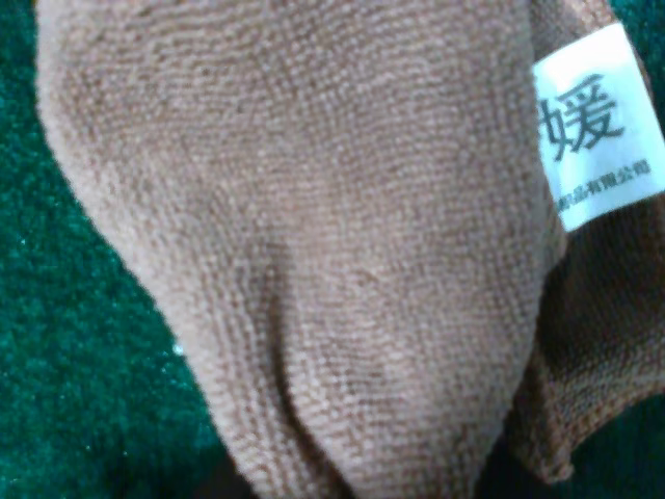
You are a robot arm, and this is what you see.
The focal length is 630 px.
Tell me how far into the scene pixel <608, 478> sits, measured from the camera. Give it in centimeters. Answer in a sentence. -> Pixel <608, 478> lies at roughly 13 centimeters from the camera.
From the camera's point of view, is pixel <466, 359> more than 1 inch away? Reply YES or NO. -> YES
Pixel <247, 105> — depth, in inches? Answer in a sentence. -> Pixel <247, 105> appears at a camera distance of 3 inches.
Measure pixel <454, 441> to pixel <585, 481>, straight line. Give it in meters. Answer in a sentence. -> The segment joining pixel <454, 441> and pixel <585, 481> has a length of 0.07 meters.
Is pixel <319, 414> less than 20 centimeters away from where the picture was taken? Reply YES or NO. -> YES
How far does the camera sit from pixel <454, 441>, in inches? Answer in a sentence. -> Pixel <454, 441> appears at a camera distance of 3 inches.
